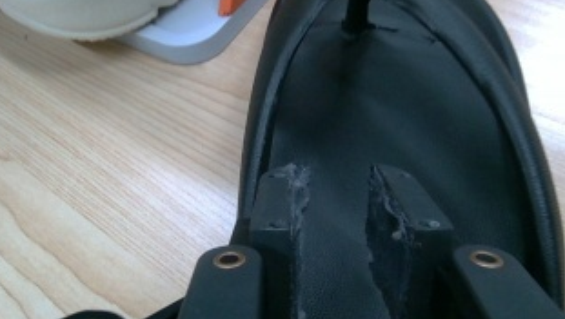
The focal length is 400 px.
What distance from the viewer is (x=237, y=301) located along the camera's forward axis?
0.06 m

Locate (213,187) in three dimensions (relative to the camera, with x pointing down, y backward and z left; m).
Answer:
(0.012, -0.168, 0.029)

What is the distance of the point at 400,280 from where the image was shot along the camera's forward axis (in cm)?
8.0

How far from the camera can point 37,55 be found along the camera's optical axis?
0.23m

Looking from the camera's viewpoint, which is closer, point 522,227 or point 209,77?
point 522,227

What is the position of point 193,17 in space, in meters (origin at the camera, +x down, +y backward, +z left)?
(-0.075, -0.214, 0.046)

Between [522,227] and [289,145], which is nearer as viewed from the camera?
[522,227]

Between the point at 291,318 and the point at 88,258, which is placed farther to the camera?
the point at 88,258

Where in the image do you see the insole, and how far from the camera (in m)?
[409,96], 0.170 m

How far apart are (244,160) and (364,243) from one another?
0.194 ft

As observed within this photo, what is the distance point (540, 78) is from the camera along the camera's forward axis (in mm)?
177

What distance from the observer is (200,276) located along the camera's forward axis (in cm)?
6.7

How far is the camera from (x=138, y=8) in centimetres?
20.0

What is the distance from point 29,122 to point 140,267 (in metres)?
0.10

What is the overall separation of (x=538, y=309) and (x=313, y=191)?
0.343 feet

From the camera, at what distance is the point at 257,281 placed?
0.215ft

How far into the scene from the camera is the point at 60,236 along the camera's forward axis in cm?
16.4

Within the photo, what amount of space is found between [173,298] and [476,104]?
144mm
